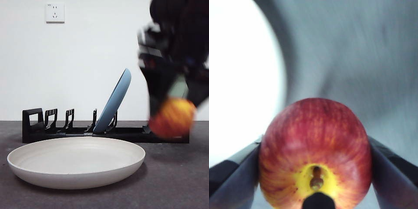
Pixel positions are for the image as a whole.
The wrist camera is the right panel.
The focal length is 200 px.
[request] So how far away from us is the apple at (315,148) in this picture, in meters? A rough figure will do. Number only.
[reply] 0.09
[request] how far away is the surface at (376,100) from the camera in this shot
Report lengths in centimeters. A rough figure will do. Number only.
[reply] 20
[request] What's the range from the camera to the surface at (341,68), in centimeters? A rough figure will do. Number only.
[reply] 20
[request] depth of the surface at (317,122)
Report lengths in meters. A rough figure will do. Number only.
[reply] 0.10
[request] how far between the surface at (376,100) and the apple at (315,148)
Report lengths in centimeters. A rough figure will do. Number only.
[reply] 13
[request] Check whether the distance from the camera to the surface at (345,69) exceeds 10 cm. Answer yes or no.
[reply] Yes.
